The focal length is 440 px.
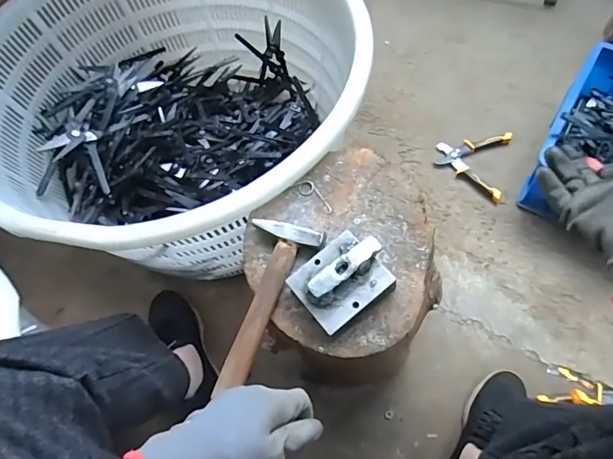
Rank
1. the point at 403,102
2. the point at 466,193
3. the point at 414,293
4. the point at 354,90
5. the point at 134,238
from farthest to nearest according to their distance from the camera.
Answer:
the point at 403,102 > the point at 466,193 > the point at 354,90 > the point at 134,238 > the point at 414,293

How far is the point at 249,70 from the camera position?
1.03 metres

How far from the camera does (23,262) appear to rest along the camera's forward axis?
950mm

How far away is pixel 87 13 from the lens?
0.89 meters

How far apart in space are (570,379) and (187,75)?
97.2cm

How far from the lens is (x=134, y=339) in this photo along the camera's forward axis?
0.63 metres

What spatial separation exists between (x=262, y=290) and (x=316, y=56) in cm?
58.8

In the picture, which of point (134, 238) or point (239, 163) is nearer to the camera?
point (134, 238)

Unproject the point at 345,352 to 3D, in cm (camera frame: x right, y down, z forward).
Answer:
(4.3, 13.5, 48.1)

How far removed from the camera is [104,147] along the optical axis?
0.82 metres

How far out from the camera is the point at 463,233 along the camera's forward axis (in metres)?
0.85

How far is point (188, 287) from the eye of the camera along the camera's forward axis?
863mm

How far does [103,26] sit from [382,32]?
64.9cm

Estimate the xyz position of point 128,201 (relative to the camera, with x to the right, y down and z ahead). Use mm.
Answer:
(-308, -49, 792)

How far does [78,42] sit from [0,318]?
0.61 meters

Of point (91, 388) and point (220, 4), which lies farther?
point (220, 4)

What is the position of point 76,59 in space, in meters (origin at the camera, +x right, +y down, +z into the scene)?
(-0.454, -0.338, 0.912)

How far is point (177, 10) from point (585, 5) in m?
0.99

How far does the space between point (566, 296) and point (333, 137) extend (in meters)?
0.53

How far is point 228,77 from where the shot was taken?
102.9cm

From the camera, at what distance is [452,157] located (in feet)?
3.01

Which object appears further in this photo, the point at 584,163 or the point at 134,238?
the point at 134,238

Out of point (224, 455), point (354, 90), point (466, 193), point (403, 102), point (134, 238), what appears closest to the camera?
point (224, 455)
